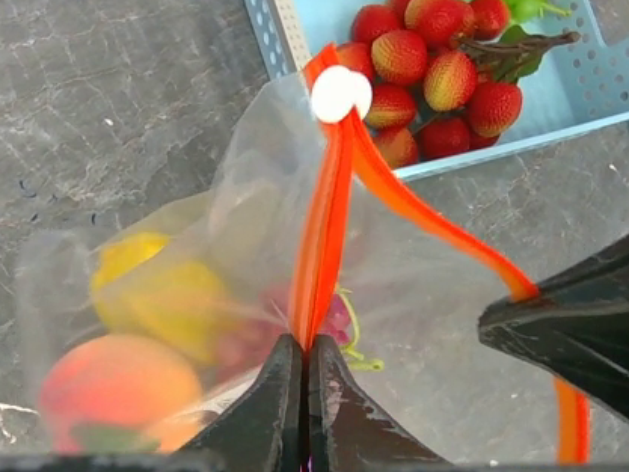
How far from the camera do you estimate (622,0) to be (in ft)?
1.522

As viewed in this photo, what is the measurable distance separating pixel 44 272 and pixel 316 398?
0.305 metres

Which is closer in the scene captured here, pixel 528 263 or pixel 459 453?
pixel 459 453

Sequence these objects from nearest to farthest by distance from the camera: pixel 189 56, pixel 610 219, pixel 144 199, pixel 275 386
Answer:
pixel 275 386 < pixel 144 199 < pixel 189 56 < pixel 610 219

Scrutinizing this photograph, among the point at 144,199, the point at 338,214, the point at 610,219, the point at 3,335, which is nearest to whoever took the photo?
the point at 338,214

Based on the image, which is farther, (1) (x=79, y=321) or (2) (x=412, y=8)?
(2) (x=412, y=8)

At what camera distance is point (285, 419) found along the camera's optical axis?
9.1 centimetres

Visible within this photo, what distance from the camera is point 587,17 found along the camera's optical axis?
0.492 metres

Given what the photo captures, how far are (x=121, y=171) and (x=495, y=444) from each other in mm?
334

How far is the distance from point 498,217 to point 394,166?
0.119 meters

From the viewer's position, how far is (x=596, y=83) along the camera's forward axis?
49.8cm

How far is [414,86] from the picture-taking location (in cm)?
42.5

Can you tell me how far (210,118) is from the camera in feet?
1.353

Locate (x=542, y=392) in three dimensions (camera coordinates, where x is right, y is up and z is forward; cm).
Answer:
(18.1, -12.5, 46.0)

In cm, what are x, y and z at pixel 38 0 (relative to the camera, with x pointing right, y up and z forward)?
(-18.0, 15.3, 38.9)

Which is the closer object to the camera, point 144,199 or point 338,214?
point 338,214

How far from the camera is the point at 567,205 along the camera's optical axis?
50.6 centimetres

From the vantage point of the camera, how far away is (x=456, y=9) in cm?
41.9

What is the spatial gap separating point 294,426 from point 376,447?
0.055 feet

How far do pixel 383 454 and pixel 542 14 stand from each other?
1.700ft

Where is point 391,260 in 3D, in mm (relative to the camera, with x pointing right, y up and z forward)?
(57, -18, 438)

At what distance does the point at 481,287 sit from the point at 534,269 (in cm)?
5.5

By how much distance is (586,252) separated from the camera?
1.650 ft
